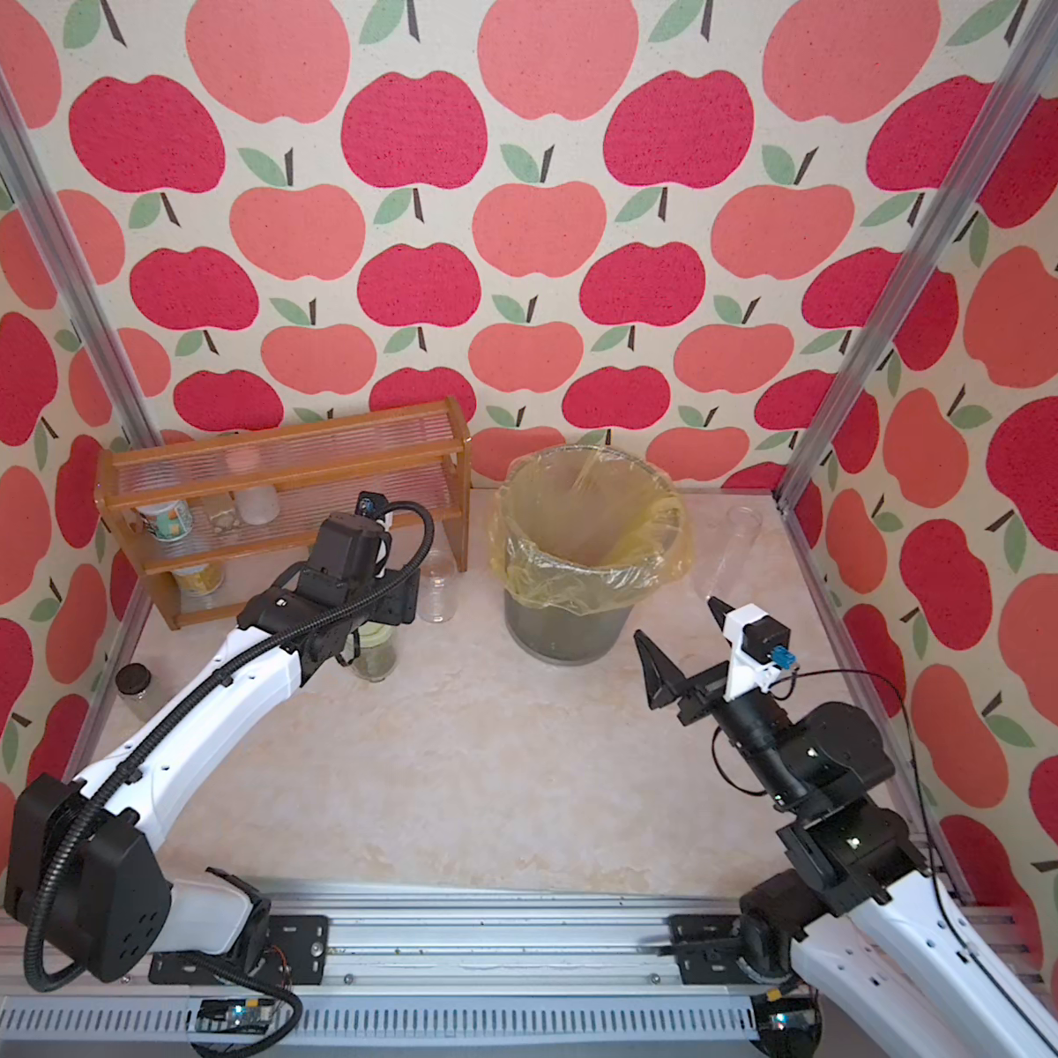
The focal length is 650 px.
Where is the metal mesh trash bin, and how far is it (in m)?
(544, 632), 0.973 m
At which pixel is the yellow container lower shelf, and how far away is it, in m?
(203, 578), 1.034 m
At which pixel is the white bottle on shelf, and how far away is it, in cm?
(257, 504), 97.1 cm
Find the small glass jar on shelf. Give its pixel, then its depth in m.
(227, 526), 0.964 m
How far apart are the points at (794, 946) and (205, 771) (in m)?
0.59
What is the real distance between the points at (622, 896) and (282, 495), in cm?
73.0
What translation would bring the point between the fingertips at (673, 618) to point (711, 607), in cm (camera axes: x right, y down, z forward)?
4.5, -1.2, 0.8
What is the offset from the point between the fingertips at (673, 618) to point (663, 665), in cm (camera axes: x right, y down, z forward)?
-3.2, 3.9, -6.5
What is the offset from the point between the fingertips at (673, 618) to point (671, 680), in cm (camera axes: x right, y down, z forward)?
-3.0, 5.1, -8.1
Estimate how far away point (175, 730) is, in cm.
47.0
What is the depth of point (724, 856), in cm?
82.5
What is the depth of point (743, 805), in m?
0.87
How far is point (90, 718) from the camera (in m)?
1.00
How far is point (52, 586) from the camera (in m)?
0.90
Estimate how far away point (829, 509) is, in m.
1.15
